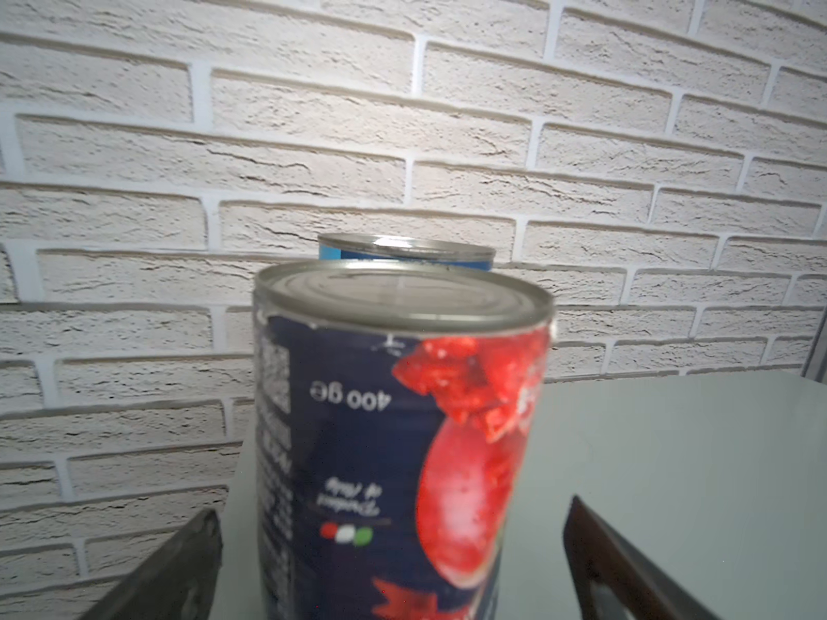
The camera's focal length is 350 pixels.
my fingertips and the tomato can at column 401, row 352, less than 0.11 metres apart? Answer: Yes.
